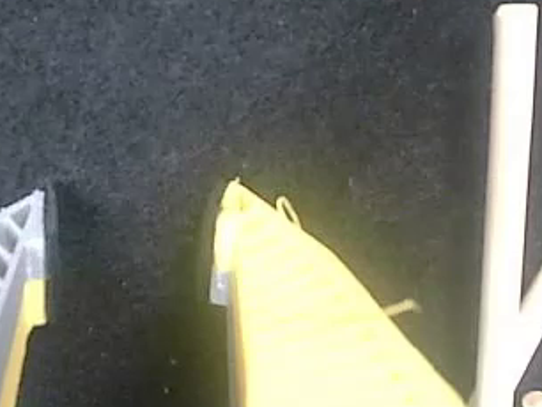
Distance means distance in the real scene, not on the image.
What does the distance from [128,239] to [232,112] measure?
0.03 metres

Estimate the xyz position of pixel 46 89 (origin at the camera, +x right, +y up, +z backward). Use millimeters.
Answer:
(-36, 18, -126)

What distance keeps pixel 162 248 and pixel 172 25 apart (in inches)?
1.42

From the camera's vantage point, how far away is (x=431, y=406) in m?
0.09

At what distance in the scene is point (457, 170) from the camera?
0.14 m

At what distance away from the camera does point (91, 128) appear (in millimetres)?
122

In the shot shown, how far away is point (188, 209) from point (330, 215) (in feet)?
0.08

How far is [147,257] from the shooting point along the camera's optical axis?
132 mm

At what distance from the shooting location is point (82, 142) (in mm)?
122

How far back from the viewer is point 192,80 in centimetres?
12.2

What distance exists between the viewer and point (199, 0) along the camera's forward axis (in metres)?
0.12

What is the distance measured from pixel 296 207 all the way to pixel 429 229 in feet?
0.08

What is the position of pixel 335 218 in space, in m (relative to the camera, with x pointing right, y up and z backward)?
(0.010, -0.002, -0.138)

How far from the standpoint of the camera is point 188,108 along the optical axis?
0.405ft

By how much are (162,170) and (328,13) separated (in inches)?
1.39

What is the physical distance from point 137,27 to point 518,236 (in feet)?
0.24

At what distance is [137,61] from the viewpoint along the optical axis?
12.6cm

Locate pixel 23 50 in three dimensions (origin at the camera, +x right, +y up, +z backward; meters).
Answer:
(-0.039, 0.024, -0.123)
